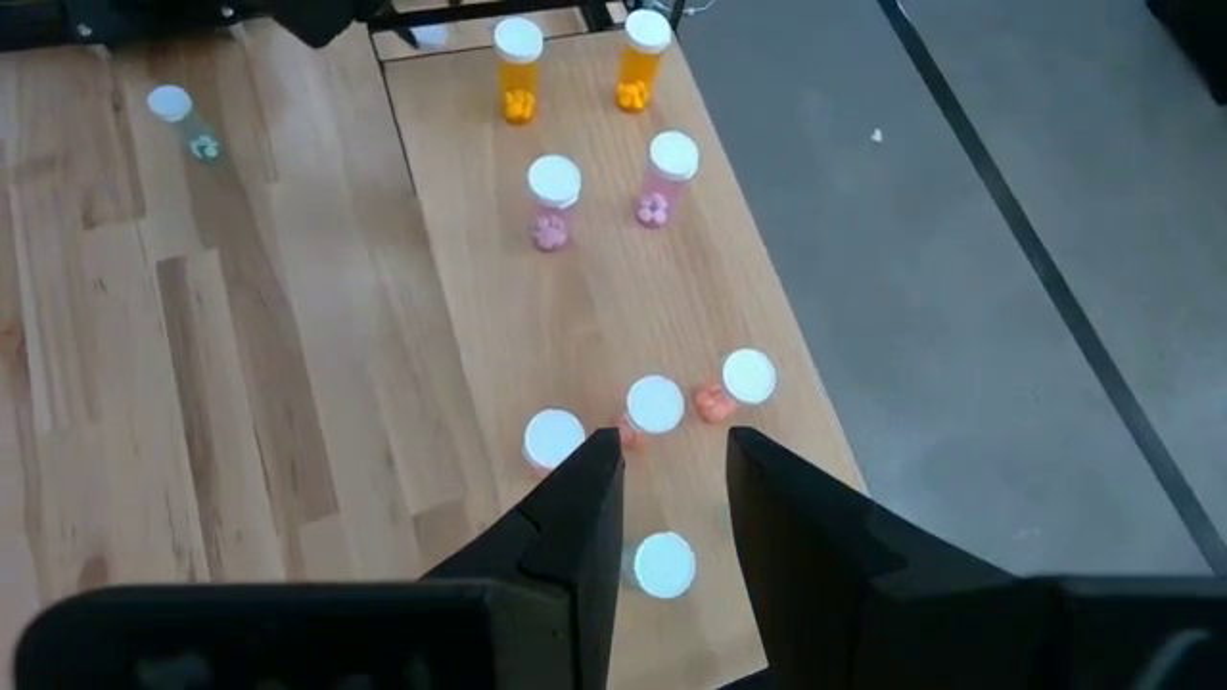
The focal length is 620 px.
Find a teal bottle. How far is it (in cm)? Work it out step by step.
Pixel: (668, 562)
Opposite edges: (659, 533), (659, 598)
Span in pixels = 598 - 533 = 65 px
Actual span ≈ 2.6 cm
Distance = focal length × actual span / span in pixels = 620 × 2.6 / 65 = 24.8 cm
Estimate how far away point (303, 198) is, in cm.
50.6
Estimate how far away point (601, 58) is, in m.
0.41
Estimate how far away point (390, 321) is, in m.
0.49
